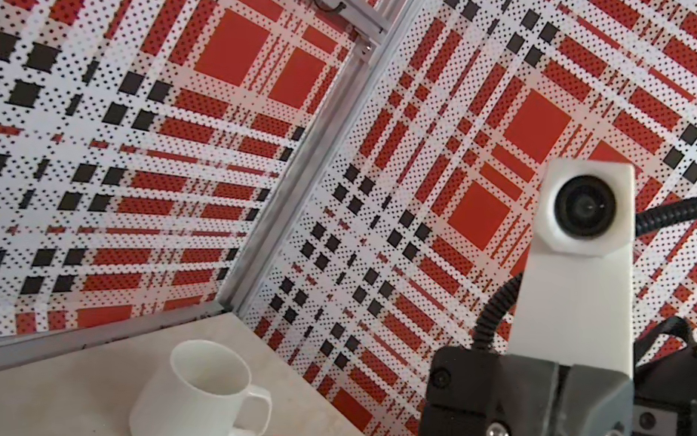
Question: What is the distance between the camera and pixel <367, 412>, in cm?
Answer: 79.3 centimetres.

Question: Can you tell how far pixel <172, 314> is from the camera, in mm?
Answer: 787 millimetres.

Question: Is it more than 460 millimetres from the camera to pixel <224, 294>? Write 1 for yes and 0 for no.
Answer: 1

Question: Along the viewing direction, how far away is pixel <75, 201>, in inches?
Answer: 24.1 inches.

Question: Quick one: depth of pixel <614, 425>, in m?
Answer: 0.134 metres.

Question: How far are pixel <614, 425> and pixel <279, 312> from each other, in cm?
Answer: 76.0 centimetres.

